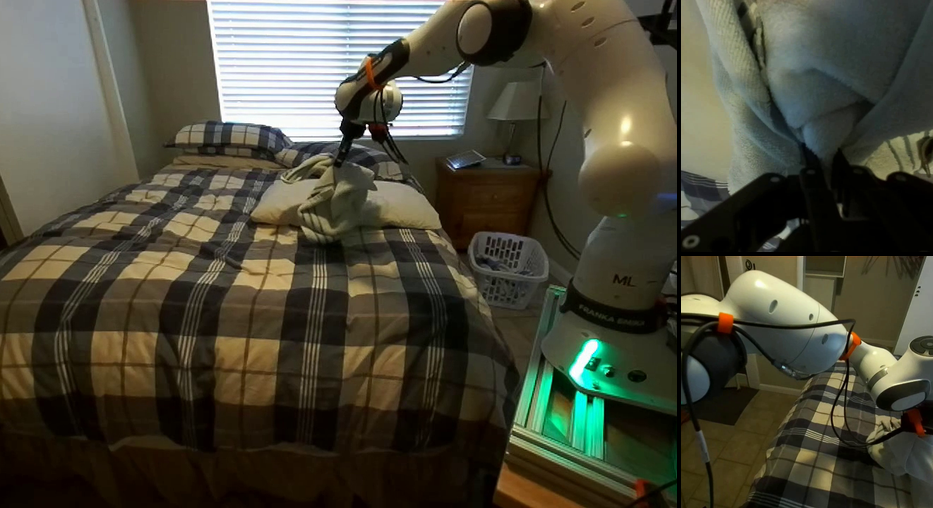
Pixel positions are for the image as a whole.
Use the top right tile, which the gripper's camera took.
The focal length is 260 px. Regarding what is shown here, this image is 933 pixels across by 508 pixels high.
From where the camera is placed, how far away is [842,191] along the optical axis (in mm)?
137

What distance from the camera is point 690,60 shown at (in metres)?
0.306

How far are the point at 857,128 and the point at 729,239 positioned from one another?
0.096 meters

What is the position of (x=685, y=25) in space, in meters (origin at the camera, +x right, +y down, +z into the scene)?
(-0.136, -0.113, 0.274)

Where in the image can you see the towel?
[829, 45]

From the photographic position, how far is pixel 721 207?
0.316 feet

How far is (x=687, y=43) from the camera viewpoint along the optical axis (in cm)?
29.1

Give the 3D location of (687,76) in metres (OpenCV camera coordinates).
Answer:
(-0.160, -0.067, 0.329)

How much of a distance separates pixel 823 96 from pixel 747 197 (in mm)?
70

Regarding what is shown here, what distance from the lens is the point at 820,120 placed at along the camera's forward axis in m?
0.147

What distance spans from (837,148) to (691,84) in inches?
10.53

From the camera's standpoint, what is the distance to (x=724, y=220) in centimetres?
8.9

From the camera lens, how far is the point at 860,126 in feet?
0.502

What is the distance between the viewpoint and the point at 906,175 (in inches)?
5.01

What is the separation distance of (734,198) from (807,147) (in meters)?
0.063
